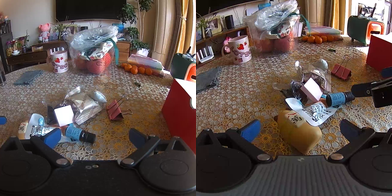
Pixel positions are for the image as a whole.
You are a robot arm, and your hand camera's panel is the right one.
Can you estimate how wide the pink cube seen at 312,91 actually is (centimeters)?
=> That'd be about 4.1 centimeters.
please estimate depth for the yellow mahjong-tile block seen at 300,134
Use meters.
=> It's 0.154 meters away.
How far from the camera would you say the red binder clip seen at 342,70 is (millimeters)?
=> 323 millimeters from the camera.
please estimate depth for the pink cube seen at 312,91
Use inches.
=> I'd estimate 9.4 inches.
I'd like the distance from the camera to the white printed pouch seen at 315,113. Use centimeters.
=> 19.0 centimeters.
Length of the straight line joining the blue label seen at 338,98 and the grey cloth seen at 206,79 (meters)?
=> Somewhere around 0.414 meters.
